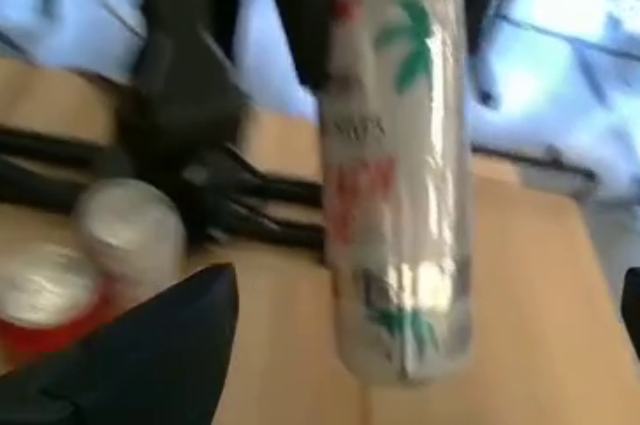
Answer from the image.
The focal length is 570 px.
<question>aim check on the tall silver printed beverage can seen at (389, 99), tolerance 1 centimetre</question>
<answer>no</answer>
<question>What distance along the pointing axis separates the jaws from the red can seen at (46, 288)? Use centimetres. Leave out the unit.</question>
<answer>18.3</answer>
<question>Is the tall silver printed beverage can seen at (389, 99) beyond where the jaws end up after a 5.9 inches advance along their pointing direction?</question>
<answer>no</answer>
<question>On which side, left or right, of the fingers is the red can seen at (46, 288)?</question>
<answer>left</answer>
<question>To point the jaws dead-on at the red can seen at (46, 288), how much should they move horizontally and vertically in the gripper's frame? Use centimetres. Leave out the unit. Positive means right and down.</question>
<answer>[-20.6, 11.0]</answer>
